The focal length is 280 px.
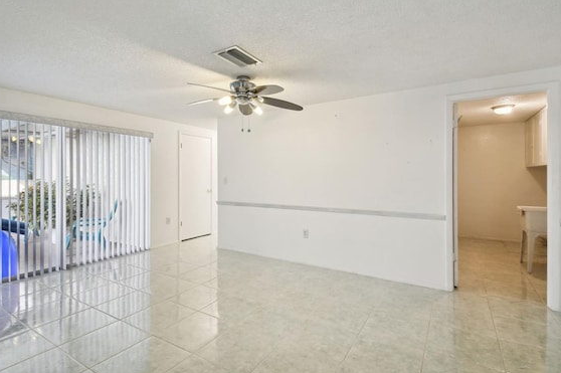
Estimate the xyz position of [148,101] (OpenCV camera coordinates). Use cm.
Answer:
(-187, -121, 388)

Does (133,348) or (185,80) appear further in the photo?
(185,80)

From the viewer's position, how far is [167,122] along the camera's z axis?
5.20 m

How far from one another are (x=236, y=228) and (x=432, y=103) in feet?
11.5

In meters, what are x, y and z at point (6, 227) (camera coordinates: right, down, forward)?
(-3.26, 0.49, 3.29)

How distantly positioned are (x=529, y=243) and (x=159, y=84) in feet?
16.9

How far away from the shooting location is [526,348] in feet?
6.95

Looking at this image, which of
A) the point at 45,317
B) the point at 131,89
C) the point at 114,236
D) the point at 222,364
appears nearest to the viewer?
the point at 222,364

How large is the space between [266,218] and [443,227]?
252cm

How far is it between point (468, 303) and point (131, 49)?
400 cm

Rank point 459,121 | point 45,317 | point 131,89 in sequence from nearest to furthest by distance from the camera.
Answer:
1. point 45,317
2. point 131,89
3. point 459,121

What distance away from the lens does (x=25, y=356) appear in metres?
1.99

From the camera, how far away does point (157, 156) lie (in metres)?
5.07

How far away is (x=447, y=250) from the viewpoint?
10.6 feet

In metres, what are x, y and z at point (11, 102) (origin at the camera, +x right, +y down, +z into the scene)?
(-3.29, -1.04, 3.34)

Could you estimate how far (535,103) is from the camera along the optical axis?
13.7 ft

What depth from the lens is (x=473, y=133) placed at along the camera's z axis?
5.93 m

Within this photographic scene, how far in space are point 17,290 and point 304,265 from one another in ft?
11.4

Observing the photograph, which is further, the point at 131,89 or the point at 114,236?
the point at 114,236

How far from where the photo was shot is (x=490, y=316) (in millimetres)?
2615

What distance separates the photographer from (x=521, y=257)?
427 cm

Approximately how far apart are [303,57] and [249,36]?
0.59 m
